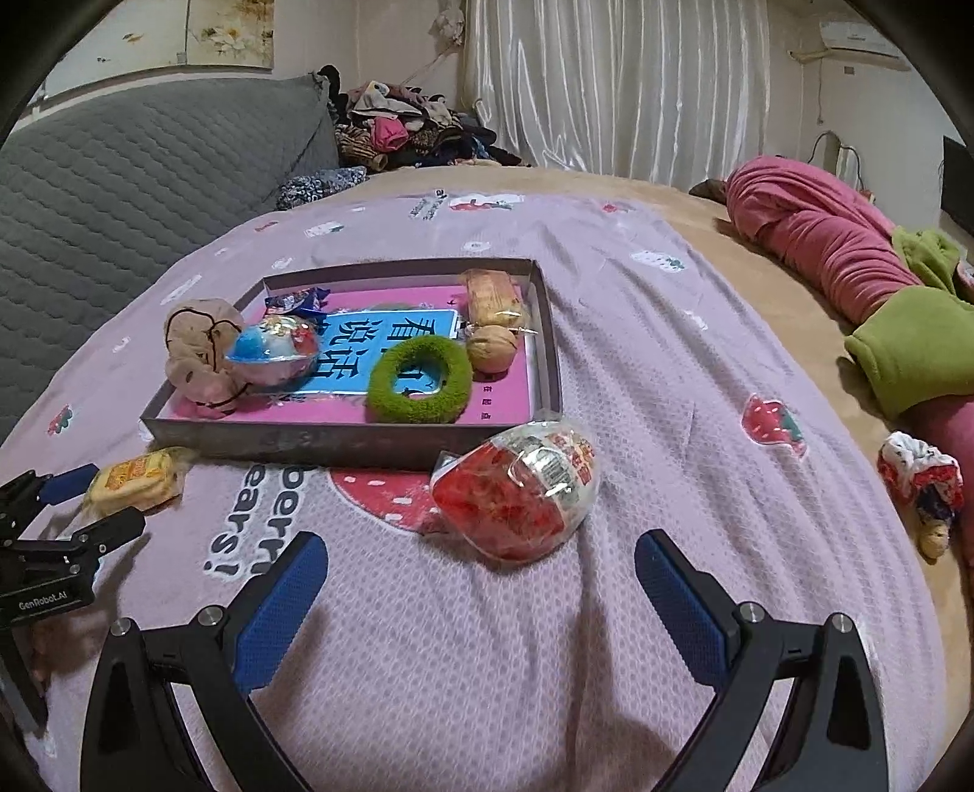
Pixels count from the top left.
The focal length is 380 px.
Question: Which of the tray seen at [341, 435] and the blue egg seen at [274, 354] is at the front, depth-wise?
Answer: The tray, by the look of it.

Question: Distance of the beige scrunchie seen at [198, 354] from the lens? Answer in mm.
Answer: The beige scrunchie seen at [198, 354] sits about 233 millimeters away.

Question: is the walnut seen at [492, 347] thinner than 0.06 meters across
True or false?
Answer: true

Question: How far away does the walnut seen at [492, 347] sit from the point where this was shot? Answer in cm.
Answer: Estimated at 23.8 centimeters.

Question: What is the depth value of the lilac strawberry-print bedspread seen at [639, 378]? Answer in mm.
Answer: 246 millimeters.

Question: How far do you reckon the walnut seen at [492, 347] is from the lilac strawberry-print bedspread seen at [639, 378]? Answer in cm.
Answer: Roughly 10.5 centimeters in a straight line.

